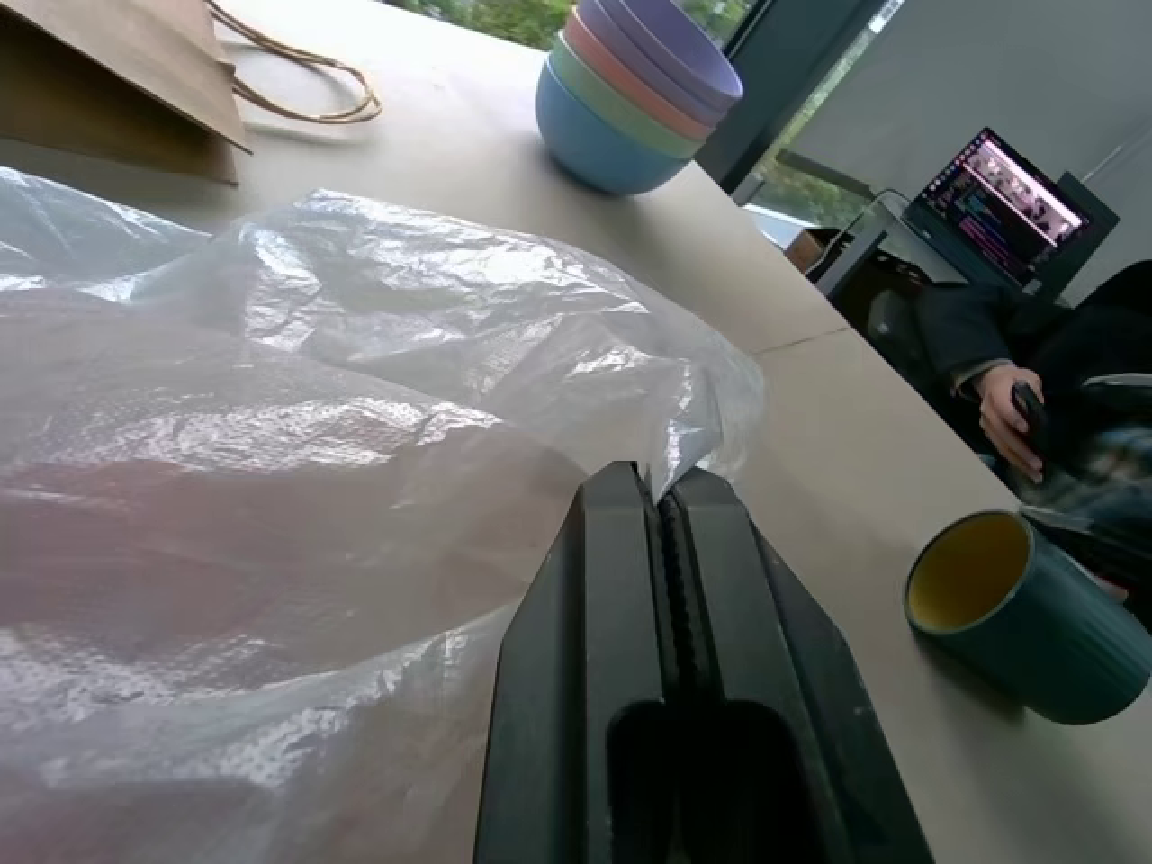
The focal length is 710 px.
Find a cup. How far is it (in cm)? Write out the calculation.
Position in the image: (1001, 638)
Endpoints: (985, 678), (1078, 566)
Span in pixels = √((1078 − 985)² + (678 − 566)²) = 146 px
Real span ≈ 7.1 cm
Depth = focal length × real span ÷ span in pixels = 710 × 7.1 ÷ 146 = 34.5 cm
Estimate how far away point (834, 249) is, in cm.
138.2
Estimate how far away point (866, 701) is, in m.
0.063
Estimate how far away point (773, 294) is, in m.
0.570
